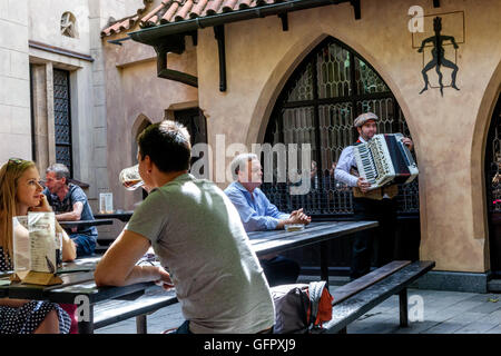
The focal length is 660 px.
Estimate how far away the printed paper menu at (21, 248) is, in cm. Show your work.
Endpoints: (22, 216), (21, 273)
Physical span ≈ 26.2 cm
Apparent span = sqrt((22 - 21)^2 + (273 - 216)^2) = 57 px
Depth = focal length * physical span / apparent span = 660 * 26.2 / 57 = 303.4 cm
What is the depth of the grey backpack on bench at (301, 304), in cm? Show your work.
Endpoints: (274, 307), (332, 307)
Physical span ≈ 30.6 cm
Apparent span = 332 - 274 = 58 px
Depth = focal length * physical span / apparent span = 660 * 30.6 / 58 = 348.2 cm
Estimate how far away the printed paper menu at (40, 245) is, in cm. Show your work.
Endpoints: (41, 212), (44, 272)
Physical span ≈ 26.4 cm
Apparent span = sqrt((44 - 41)^2 + (272 - 212)^2) = 60 px
Depth = focal length * physical span / apparent span = 660 * 26.4 / 60 = 290.4 cm
